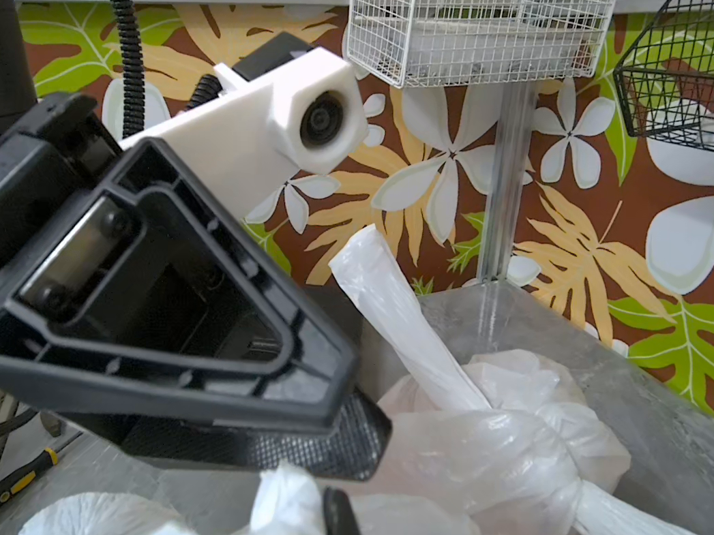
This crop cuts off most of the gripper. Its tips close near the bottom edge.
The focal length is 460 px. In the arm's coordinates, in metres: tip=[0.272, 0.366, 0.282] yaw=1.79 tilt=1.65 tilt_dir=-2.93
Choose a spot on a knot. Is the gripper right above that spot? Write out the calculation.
Knot: at (552, 449)
Spot straight below the gripper: (320, 517)
Gap right in the image ~ 0.127 m
Gap up in the image ~ 0.127 m
Image right, in the arm's axes = (cos(yaw), sin(yaw)) = (cos(1.79), sin(1.79)) = (-0.217, 0.976)
Image up, in the arm's axes = (-sin(yaw), cos(yaw)) = (-0.976, -0.217)
Move = gap right * image right + gap up * image up = 0.127 * (-0.217, 0.976) + 0.127 * (-0.976, -0.217) = (-0.152, 0.096) m
New position = tip + move = (0.272, 0.366) + (-0.152, 0.096) = (0.120, 0.462) m
Distance to move = sqrt((-0.152)**2 + 0.096**2) = 0.180 m
Lined up (within 0.02 m)? 0.180 >= 0.02, so no
